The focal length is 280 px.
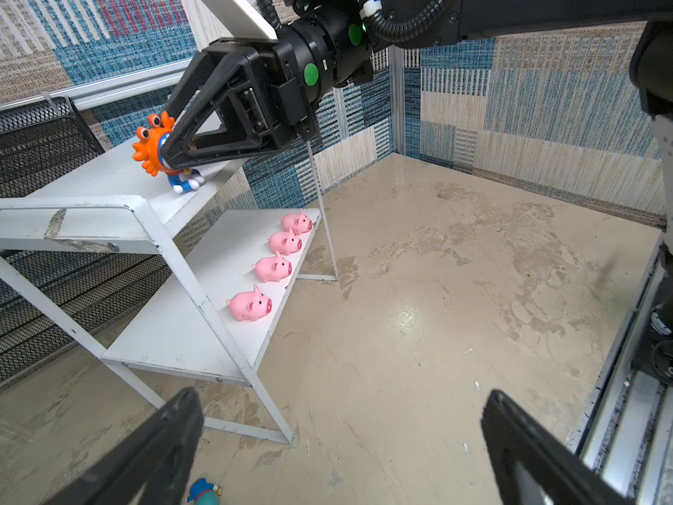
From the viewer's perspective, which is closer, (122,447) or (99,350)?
(122,447)

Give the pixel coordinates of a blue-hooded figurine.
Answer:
(203, 491)

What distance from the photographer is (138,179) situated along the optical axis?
25.9 centimetres

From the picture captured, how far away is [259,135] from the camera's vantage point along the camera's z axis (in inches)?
8.32

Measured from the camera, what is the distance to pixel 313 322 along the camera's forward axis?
533mm

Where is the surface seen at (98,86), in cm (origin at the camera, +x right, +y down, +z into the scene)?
(-37.6, -24.7, 45.4)

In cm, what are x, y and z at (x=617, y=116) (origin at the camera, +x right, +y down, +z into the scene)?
(58.0, -26.2, 55.4)

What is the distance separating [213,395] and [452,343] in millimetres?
393

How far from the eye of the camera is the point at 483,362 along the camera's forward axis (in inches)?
16.75

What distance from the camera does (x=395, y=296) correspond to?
54.2cm

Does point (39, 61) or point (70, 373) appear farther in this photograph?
point (70, 373)

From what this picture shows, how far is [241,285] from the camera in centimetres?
39.3

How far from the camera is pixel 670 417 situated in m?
0.34

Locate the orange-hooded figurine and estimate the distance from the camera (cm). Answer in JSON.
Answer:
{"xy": [151, 146], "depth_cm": 18.8}

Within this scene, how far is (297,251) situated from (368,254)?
255mm

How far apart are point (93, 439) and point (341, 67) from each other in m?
0.60

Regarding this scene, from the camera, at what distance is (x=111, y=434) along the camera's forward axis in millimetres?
454

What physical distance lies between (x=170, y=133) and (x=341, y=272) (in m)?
0.46

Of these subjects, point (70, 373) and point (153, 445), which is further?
point (70, 373)
